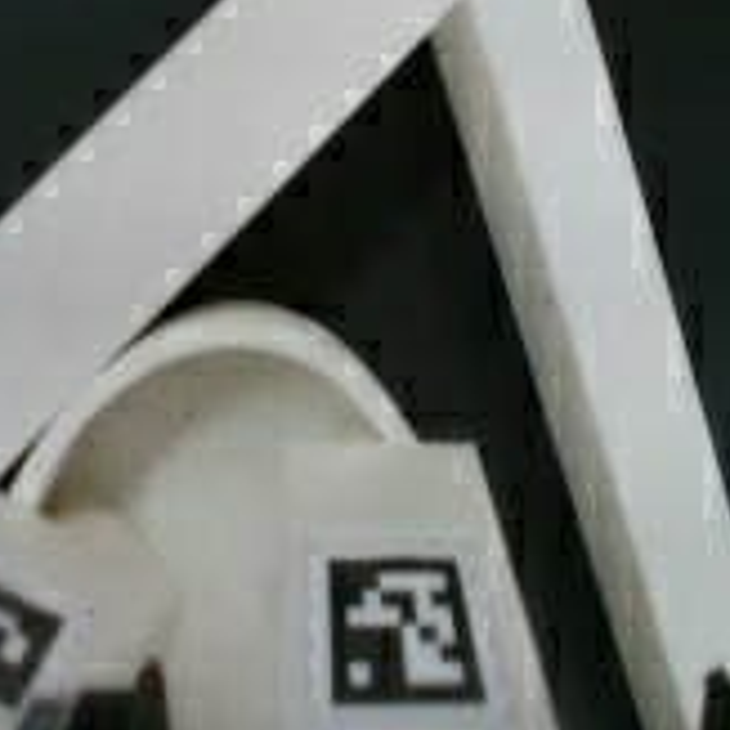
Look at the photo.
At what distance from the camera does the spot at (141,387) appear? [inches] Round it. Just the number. 6
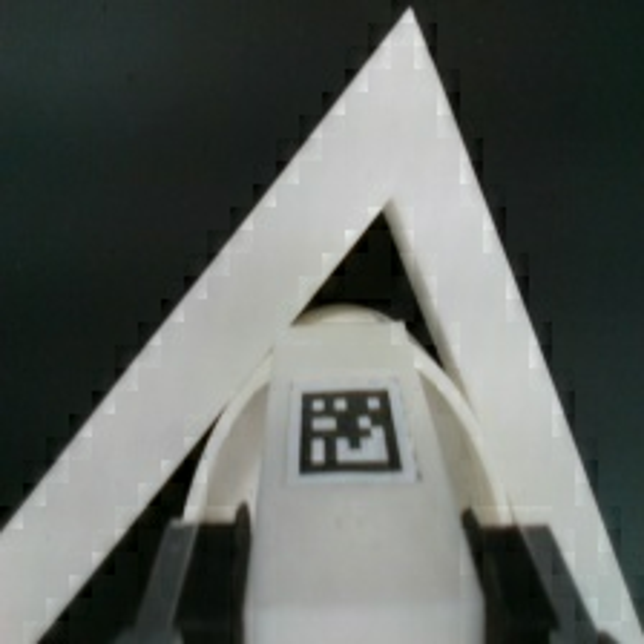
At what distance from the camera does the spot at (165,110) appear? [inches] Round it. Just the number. 6
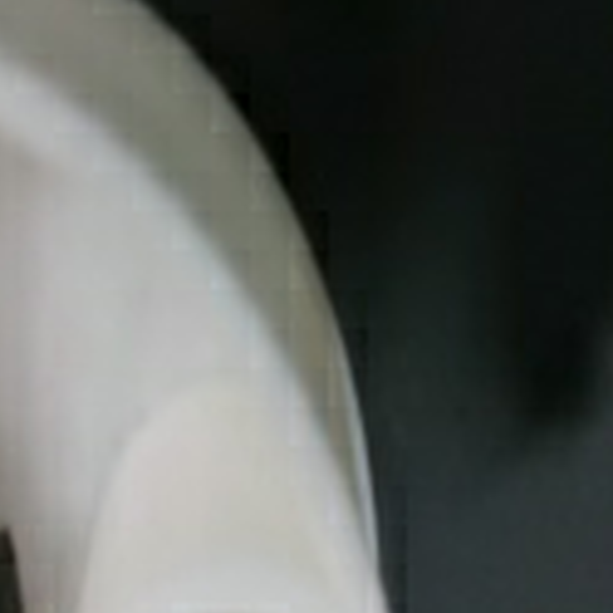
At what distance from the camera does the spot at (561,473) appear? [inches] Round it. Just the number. 4
